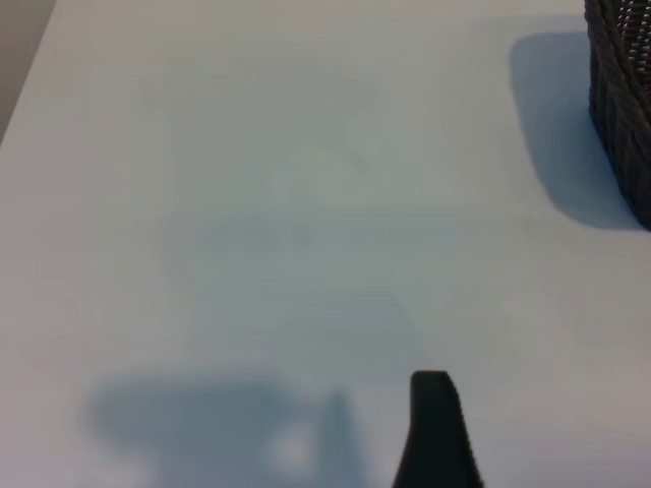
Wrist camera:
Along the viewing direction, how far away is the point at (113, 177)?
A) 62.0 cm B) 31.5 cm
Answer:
B
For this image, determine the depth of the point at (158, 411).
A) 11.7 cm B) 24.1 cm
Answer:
B
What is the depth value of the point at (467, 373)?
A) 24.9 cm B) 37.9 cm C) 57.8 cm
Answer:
A
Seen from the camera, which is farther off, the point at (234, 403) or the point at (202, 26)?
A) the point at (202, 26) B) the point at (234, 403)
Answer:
A
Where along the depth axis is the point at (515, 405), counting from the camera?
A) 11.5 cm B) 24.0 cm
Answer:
B
